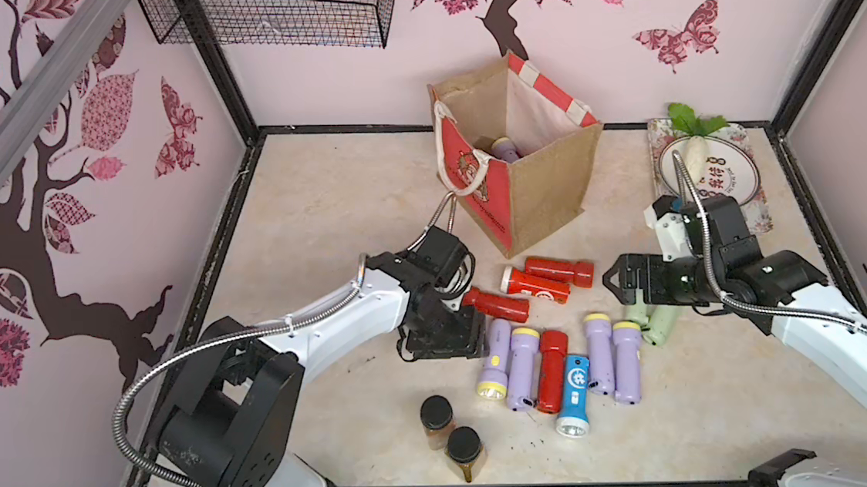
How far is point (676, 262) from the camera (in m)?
0.728
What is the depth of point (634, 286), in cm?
73.6
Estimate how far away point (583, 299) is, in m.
0.968
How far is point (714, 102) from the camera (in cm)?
124.1
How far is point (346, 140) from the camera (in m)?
1.223
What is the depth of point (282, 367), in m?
0.445
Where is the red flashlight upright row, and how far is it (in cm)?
(554, 345), 88.6 cm
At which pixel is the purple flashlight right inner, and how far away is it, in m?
(600, 352), 0.877 m
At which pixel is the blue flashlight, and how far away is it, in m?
(575, 419), 0.806 m
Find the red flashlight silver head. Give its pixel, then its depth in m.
(514, 281), 0.948 m
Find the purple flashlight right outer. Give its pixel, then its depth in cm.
(629, 335), 89.0 cm
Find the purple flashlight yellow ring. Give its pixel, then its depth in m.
(524, 340), 0.884 m
